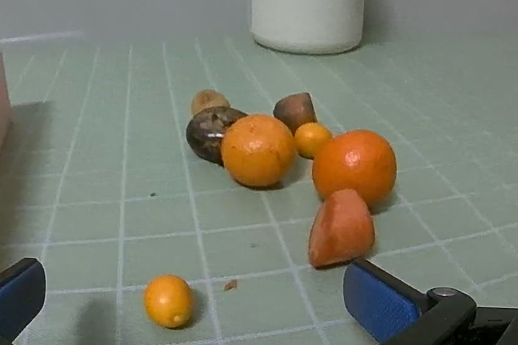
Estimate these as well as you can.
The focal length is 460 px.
Prompt: Suppose the image is mirrored so that its top and bottom trade places. Is the small kumquat seen at (168, 300) then on the right or left side?
Response: Left

Prompt: If the small kumquat seen at (168, 300) tows the orange-red wedge seen at (341, 230) behind it, which way is the pair heading in the image, right or left?
Response: Left

Prompt: If you swept your eyes down from the top edge of the picture, which of the orange-red wedge seen at (341, 230) or the small kumquat seen at (168, 300) would you come to first?
Response: The orange-red wedge

Prompt: If the image were mirrored left to right before planning, on which side, left or right, would the orange-red wedge seen at (341, 230) appear?
Response: Left

